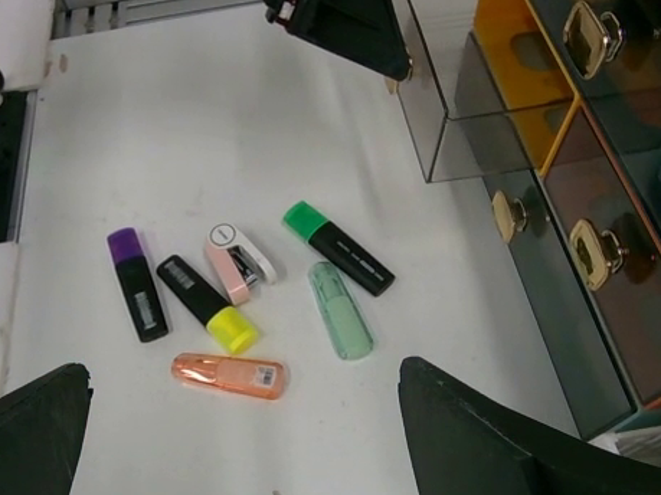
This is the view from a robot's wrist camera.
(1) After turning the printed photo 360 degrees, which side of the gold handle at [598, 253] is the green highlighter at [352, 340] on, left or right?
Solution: left
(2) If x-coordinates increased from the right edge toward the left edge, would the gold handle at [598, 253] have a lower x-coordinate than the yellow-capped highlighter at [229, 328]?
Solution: yes
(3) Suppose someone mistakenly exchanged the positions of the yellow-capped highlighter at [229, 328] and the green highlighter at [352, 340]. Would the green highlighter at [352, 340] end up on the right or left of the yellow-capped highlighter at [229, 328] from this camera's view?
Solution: left
